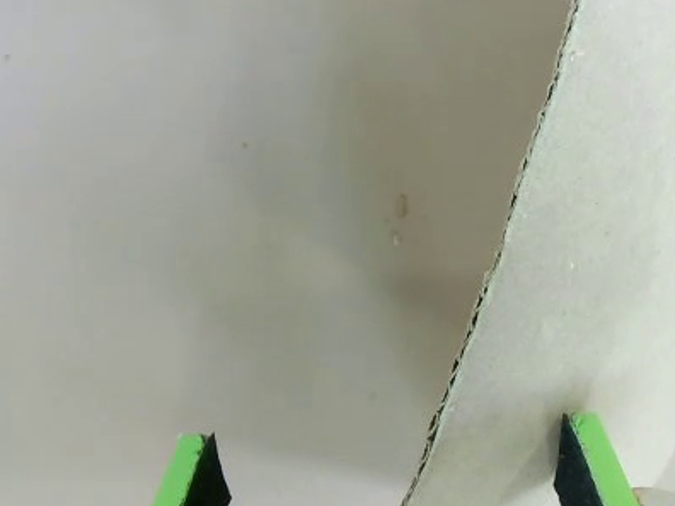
In this image, the depth of the point at (x=152, y=494) is roughly 29.9 centimetres.
The Euclidean distance from the point at (x=242, y=295) to the point at (x=149, y=467) measures 10.8 centimetres.
The point at (x=641, y=128) and the point at (x=149, y=467) differ in depth, and the closer of them is the point at (x=641, y=128).
Of the point at (x=380, y=150) and the point at (x=454, y=462), the one in front from the camera's view is the point at (x=454, y=462).
The Euclidean distance from the point at (x=454, y=462) to the point at (x=152, y=494) measures 22.4 centimetres.
distance from the point at (x=408, y=448) to the point at (x=380, y=150) is roughly 14.7 centimetres
The depth of the point at (x=408, y=448) is 29.7 centimetres.
Measured from the camera, the point at (x=242, y=295) is 27.4 centimetres away.
